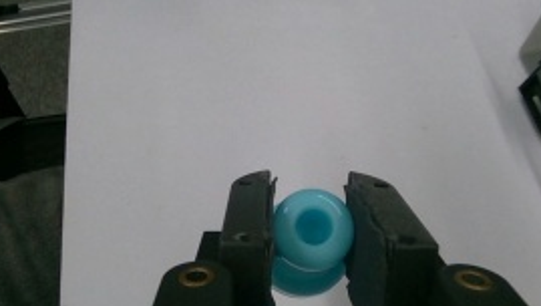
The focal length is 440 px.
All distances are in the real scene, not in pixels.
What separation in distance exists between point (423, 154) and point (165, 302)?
16.4 centimetres

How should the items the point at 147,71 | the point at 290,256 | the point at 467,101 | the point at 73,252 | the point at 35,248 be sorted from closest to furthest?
the point at 290,256 < the point at 73,252 < the point at 467,101 < the point at 147,71 < the point at 35,248

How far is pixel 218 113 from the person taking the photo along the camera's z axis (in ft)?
0.71

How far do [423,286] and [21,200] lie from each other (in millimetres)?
315

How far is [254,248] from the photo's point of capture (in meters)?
0.07

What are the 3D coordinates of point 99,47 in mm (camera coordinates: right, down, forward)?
(-94, -58, 242)

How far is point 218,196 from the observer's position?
0.20m

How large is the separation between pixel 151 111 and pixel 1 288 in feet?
0.55

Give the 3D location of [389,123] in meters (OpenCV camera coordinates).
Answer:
(0.056, -0.014, 0.209)

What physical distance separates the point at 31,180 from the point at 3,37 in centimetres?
101.0

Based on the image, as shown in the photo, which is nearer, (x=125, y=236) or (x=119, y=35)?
(x=125, y=236)

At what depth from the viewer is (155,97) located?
0.738 feet

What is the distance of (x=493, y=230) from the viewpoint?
182 mm

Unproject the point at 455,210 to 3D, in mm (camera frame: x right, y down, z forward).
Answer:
(79, 25, 187)

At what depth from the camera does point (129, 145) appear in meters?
0.21

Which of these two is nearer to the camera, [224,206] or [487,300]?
[487,300]

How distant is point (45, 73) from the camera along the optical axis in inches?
42.31

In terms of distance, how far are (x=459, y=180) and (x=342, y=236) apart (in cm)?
12.3

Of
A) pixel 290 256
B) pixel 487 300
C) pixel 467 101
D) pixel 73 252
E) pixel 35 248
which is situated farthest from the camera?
pixel 35 248

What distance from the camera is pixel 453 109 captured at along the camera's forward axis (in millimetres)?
210

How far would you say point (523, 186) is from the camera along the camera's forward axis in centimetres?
19.0

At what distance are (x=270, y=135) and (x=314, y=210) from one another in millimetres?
118
